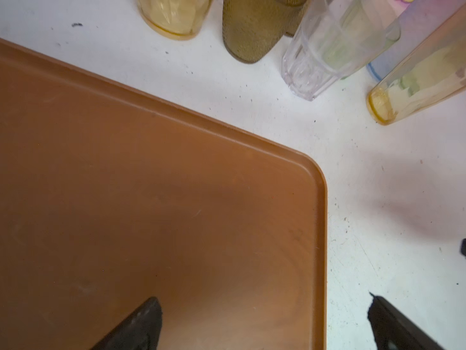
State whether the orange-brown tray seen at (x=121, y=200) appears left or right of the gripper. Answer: Left.
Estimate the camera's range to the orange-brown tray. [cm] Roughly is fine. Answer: 16 cm.
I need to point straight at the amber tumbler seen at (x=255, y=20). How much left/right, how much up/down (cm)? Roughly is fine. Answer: Left: 1 cm; up: 13 cm.
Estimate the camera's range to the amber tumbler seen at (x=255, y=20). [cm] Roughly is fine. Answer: 19 cm.
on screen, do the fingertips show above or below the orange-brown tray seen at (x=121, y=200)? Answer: Below.
